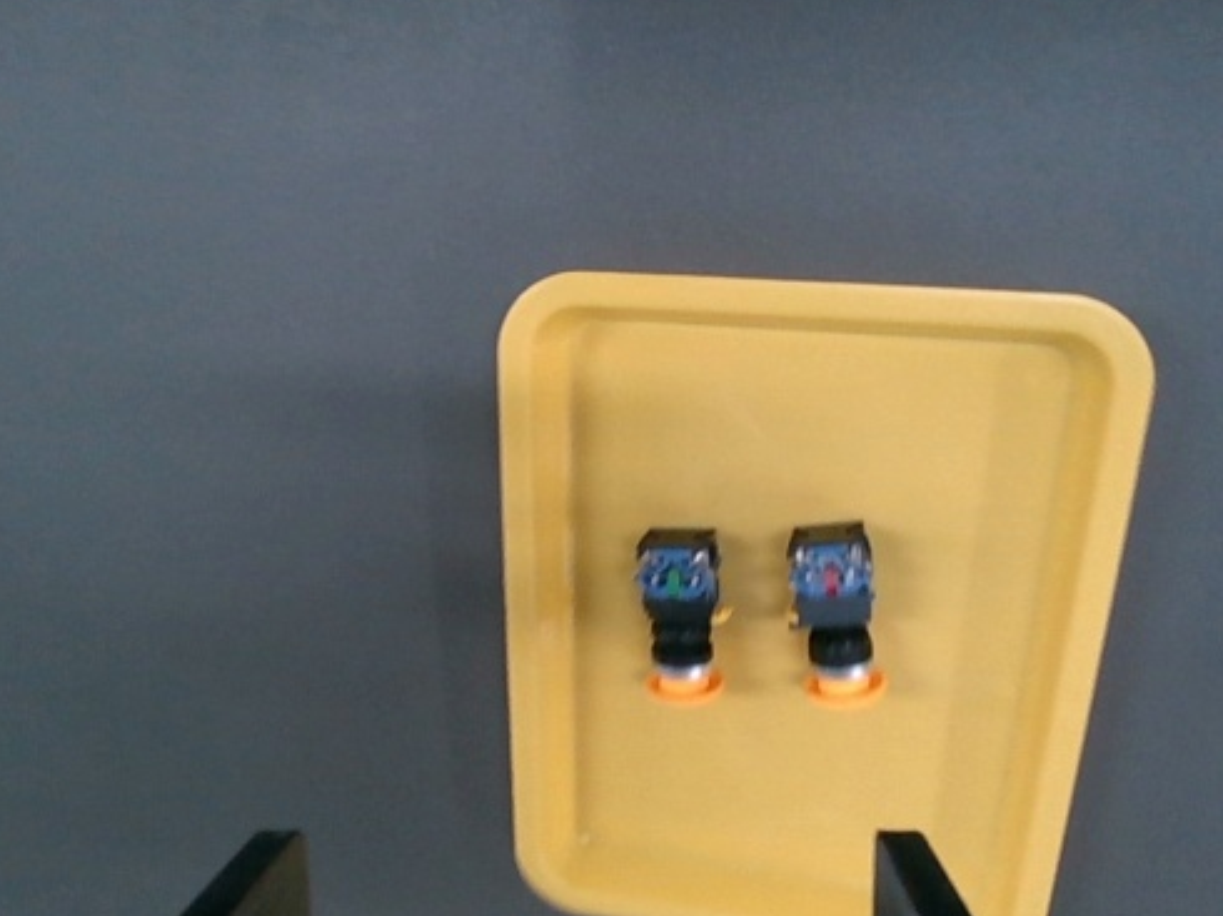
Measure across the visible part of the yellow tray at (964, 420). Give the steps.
Actual span: about 26.5 cm
Edge pixels: (507, 604), (1102, 634)
Span in pixels = sqrt((1102 - 507)^2 + (634 - 604)^2) = 596 px
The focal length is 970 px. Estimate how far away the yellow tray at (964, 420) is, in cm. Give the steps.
Depth = focal length * actual span / span in pixels = 970 * 26.5 / 596 = 43.1 cm
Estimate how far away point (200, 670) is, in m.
0.56
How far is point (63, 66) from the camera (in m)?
0.46
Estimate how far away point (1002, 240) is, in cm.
39.1
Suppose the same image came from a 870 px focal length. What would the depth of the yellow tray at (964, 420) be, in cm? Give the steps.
Depth = focal length * actual span / span in pixels = 870 * 26.5 / 596 = 38.7 cm
